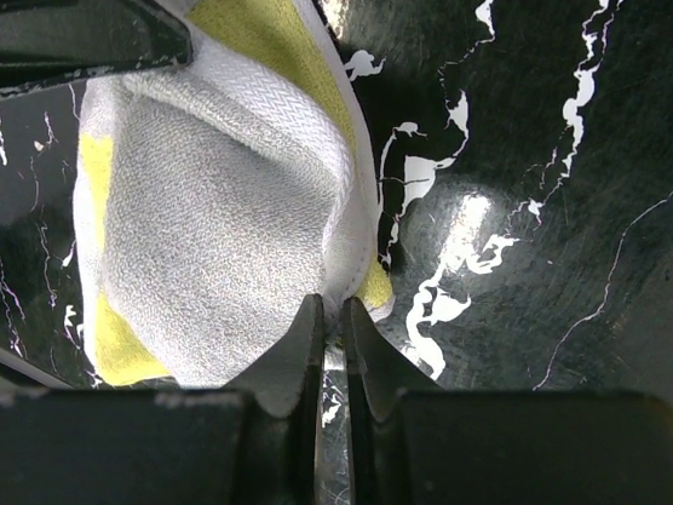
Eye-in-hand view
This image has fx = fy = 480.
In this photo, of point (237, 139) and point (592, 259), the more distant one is point (592, 259).
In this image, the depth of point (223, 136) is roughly 16 centimetres.
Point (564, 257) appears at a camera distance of 18 centimetres.
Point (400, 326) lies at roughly 23 centimetres from the camera.
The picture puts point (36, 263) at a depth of 31 centimetres.
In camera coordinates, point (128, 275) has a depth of 16 centimetres.
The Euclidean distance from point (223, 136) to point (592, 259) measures 14 centimetres.
